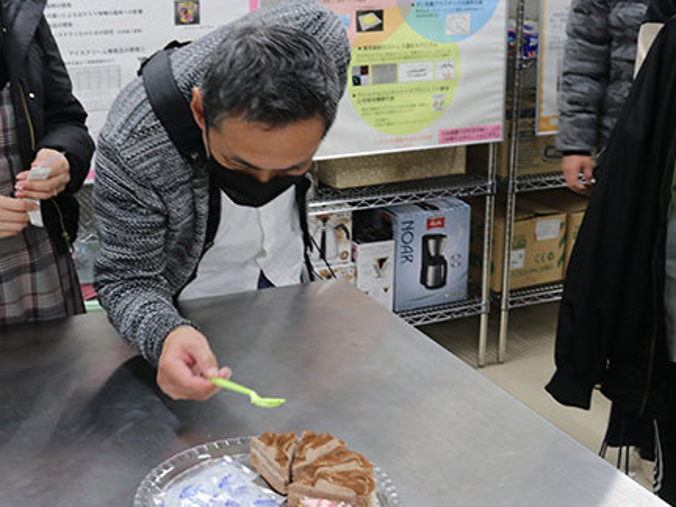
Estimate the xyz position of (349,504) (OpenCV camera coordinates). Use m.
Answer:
(0.01, 0.31, 1.15)

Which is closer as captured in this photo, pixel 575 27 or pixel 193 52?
pixel 193 52

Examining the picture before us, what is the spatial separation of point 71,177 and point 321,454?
37.4 inches

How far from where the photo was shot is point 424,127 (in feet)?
11.0

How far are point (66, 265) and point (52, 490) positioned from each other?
2.93ft

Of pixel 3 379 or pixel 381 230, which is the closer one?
pixel 3 379

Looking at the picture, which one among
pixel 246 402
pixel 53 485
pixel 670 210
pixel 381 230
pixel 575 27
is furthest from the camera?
pixel 381 230

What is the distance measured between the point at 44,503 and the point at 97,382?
0.34 metres

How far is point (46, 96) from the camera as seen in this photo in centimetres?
199

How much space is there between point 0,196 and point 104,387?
50 centimetres

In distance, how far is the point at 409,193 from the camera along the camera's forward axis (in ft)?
11.2

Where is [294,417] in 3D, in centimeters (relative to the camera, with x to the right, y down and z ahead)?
(-7, 25, 141)

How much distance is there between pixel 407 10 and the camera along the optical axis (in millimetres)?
3223

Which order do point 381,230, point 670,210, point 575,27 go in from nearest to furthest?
point 670,210 < point 575,27 < point 381,230

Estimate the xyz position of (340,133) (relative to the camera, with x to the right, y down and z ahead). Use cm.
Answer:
(1, -42, 322)

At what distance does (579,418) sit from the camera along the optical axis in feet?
10.7

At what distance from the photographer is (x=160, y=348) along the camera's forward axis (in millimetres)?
1435

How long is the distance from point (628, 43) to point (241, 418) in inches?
79.4

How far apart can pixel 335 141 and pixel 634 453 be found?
4.73ft

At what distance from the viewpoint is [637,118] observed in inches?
75.9

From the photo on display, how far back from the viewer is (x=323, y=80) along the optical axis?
1263mm

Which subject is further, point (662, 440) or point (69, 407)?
point (662, 440)

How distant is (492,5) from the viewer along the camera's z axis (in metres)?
3.35
